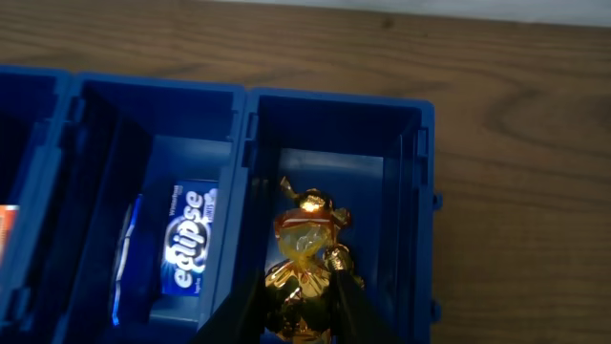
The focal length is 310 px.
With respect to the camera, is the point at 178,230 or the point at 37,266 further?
the point at 178,230

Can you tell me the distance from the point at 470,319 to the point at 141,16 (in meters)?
0.362

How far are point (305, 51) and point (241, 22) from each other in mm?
65

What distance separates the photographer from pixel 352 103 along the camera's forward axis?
16.7 cm

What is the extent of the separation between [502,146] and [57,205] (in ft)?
0.983

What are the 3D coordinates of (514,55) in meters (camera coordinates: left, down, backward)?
(-0.179, -0.101, -0.264)

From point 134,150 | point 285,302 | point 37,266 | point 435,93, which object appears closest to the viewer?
point 285,302

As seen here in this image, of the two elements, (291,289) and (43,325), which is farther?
(43,325)

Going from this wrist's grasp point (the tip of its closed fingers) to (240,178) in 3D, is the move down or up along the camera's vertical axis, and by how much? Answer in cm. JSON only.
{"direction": "up", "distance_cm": 2.9}

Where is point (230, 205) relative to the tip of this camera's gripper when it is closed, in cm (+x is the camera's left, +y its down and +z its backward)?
(3.6, -1.5, -5.4)

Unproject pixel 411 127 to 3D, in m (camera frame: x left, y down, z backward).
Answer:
(-0.061, -0.027, -0.175)

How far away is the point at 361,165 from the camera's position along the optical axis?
237 mm

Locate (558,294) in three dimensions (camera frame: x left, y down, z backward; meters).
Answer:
(-0.179, 0.084, -0.218)

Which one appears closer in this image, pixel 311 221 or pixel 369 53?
pixel 311 221

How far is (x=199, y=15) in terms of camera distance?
0.912 ft

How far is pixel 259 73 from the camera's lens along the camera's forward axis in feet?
0.864

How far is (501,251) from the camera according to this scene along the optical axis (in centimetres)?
22.6

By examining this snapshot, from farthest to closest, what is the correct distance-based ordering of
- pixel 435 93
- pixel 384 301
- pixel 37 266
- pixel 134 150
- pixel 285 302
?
pixel 435 93 > pixel 134 150 > pixel 384 301 > pixel 37 266 > pixel 285 302

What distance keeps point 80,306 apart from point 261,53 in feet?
0.728

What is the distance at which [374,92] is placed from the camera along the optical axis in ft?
0.845

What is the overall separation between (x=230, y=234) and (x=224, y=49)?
18.5 cm

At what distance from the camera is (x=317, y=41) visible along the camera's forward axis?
270 millimetres

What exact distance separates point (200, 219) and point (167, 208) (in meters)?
0.031

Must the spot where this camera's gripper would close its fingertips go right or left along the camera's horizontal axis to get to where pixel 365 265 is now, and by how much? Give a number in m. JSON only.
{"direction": "right", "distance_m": 0.043}

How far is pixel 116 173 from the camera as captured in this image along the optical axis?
205 millimetres

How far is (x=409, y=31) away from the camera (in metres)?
0.271

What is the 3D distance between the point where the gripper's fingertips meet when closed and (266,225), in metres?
0.117
